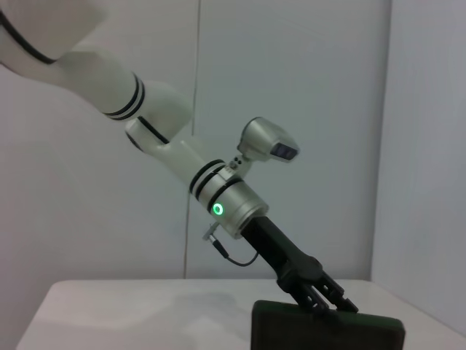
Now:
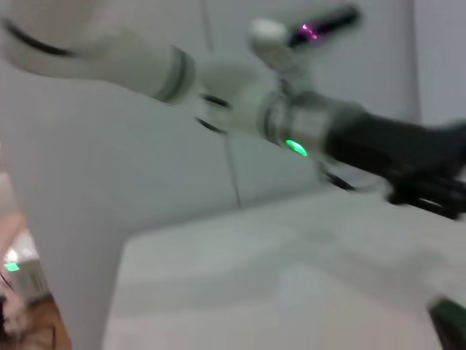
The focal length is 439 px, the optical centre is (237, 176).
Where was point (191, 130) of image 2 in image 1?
[156, 187]
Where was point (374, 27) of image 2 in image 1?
[347, 142]
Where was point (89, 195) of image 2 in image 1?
[27, 224]
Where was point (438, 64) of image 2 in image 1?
[399, 187]
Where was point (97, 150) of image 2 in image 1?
[53, 180]
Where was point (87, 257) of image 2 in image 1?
[1, 294]
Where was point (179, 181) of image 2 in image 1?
[127, 235]
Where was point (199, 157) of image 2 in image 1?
[155, 216]
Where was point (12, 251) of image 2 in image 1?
out of view
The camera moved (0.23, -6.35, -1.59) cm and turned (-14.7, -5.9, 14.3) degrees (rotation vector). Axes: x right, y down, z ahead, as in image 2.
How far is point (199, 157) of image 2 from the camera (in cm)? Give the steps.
In image 1: (155, 216)
Lens distortion: small
Without the rotation = (155, 216) rotated by (14.7, 5.9, -14.3) degrees = (199, 117)
Parallax in y = 117 - 157 = -40 px
Pixels from centre = 117 - 176 = -59 px
Depth = (focal length × move down - pixels from centre × move ahead) / parallax = (439 × (-6.35) - (-59) × (-1.59)) / (-40) = (-2787.65 - 93.81) / (-40) = -2881.46 / (-40) = 72.0 cm
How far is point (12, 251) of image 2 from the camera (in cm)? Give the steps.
In image 1: out of view, so can't triangulate
Estimated depth ≈ 141.2 cm
